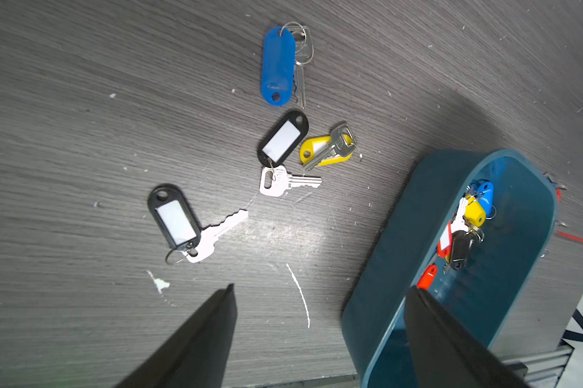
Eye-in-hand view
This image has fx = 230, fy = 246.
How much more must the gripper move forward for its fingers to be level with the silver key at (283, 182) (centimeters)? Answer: Approx. 10.4 cm.
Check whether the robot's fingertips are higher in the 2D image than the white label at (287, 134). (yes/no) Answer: No.
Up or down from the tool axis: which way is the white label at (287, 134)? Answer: Up.
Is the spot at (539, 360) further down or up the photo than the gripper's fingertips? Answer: Down.
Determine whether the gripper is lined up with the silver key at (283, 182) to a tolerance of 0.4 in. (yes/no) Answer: No.
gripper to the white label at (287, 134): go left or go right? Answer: Left.
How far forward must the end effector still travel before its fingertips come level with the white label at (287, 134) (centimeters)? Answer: Approx. 11.2 cm.
